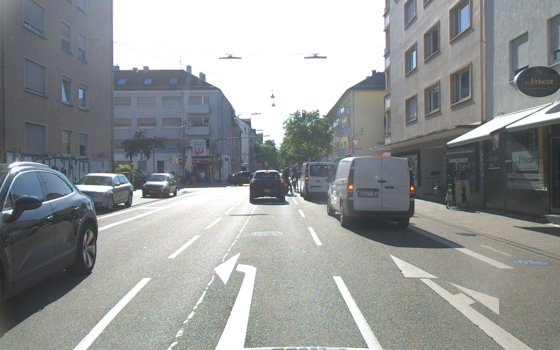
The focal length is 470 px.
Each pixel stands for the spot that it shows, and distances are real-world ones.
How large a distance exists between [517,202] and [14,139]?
19.9 meters

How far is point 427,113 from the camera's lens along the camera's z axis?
24870mm

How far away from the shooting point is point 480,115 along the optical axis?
60.0 ft

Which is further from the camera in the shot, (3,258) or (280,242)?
(280,242)

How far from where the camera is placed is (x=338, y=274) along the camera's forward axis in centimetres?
693

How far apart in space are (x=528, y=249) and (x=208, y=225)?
8.01 m

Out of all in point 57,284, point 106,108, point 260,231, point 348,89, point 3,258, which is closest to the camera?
point 3,258

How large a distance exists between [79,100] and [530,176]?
76.8 ft

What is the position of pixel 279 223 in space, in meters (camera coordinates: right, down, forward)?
(-0.13, 1.41, 13.61)

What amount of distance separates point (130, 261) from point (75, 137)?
20.7 m

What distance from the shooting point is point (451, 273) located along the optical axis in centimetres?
708

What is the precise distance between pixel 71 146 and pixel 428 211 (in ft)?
63.9

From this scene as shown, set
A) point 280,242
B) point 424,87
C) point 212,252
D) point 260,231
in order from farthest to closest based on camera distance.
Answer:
point 424,87
point 260,231
point 280,242
point 212,252

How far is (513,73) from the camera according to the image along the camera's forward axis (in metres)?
15.8

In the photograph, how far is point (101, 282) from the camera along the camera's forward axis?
662cm

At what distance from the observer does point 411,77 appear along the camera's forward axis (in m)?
27.4

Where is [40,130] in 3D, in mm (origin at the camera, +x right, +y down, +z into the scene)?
(-11799, -1919, 22770)

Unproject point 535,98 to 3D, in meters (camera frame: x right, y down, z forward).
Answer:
(7.64, -2.14, 14.33)

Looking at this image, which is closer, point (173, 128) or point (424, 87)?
point (424, 87)

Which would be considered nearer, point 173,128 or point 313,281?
point 313,281

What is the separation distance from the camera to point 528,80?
42.2 feet

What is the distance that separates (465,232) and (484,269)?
15.8 ft

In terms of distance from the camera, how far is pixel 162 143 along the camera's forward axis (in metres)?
61.2
